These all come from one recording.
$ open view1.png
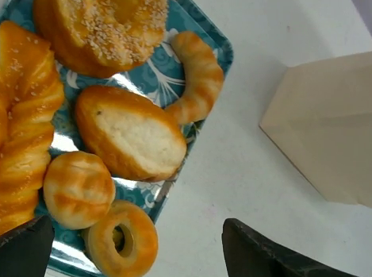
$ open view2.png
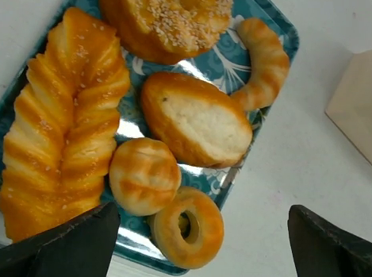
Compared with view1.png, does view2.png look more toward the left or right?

Left

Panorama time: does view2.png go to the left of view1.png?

Yes

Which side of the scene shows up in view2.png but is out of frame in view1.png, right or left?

Left

